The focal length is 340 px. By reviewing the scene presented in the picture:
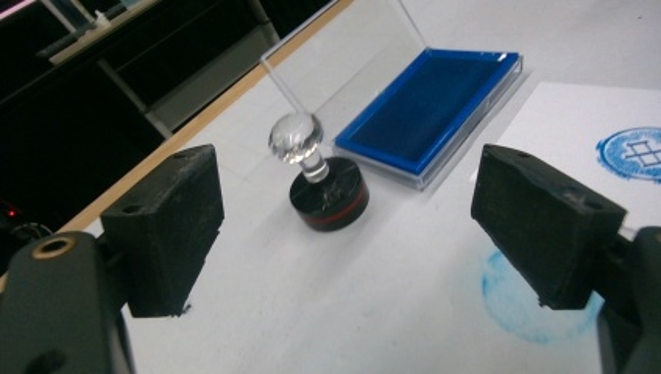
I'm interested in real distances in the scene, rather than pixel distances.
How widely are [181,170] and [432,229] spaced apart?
6.14 inches

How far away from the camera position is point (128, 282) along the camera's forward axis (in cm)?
7.0

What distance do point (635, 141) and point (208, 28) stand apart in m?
1.84

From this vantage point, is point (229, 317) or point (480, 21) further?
point (480, 21)

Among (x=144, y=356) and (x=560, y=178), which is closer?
(x=560, y=178)

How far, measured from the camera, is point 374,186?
245mm

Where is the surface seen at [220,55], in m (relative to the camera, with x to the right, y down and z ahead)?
(-0.573, -0.686, 1.748)

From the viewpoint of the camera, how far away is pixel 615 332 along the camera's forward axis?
0.06m

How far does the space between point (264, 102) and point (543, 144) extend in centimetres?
30.3

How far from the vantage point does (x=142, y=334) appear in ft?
0.77

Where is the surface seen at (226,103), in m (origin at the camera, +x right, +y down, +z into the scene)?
(-0.156, -0.126, 0.505)

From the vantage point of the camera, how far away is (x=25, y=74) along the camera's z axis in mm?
1108

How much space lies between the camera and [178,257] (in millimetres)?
77

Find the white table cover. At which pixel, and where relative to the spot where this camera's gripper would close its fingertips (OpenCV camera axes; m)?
(312,312), offset (-0.015, 0.077, 0.089)

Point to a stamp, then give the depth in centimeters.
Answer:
[323, 183], 22.6 centimeters

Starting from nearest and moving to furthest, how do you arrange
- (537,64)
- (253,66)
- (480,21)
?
1. (537,64)
2. (480,21)
3. (253,66)

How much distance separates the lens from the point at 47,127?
1.39m

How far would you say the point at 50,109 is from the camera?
1372mm

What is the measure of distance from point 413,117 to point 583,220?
0.20 metres
